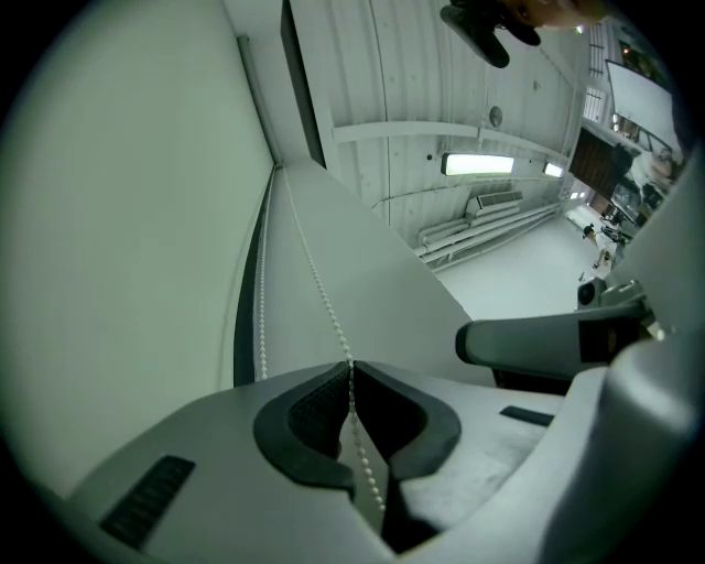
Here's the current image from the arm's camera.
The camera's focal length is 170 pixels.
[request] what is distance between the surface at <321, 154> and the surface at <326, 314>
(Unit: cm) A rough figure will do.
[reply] 123
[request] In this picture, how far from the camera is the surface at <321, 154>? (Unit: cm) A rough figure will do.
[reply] 98
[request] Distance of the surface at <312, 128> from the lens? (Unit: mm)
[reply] 857
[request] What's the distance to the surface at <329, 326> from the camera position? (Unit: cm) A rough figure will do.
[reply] 18
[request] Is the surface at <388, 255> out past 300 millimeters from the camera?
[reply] no
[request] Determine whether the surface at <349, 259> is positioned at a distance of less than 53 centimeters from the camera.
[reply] yes
